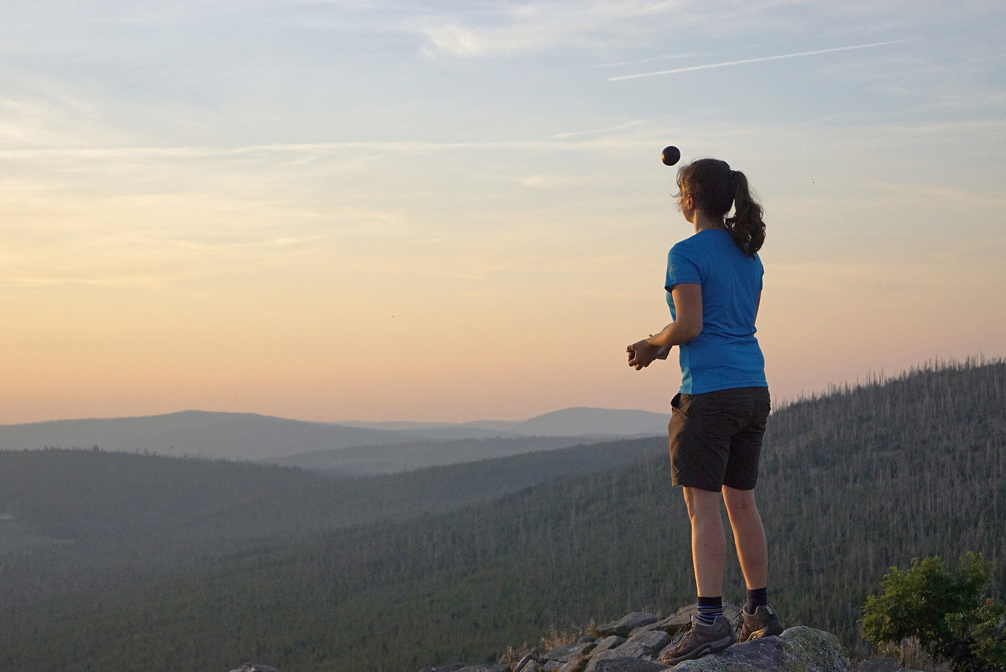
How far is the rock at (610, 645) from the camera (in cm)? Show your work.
Opposite edges: (589, 654), (626, 639)
Real size ≈ 35.0 cm
Apparent size = √((626 − 589)² + (654 − 639)²) = 40 px
Focal length ≈ 870 px
Distance = focal length × real size / apparent size = 870 × 35.0 / 40 = 761.2 cm
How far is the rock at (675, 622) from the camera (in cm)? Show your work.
Opposite edges: (659, 629), (693, 612)
Real size ≈ 32.2 cm
Apparent size = √((693 − 659)² + (629 − 612)²) = 38 px
Distance = focal length × real size / apparent size = 870 × 32.2 / 38 = 737.2 cm
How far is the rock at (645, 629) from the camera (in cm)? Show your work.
Opposite edges: (628, 635), (659, 625)
Real size ≈ 27.6 cm
Apparent size = √((659 − 628)² + (635 − 625)²) = 33 px
Distance = focal length × real size / apparent size = 870 × 27.6 / 33 = 727.6 cm
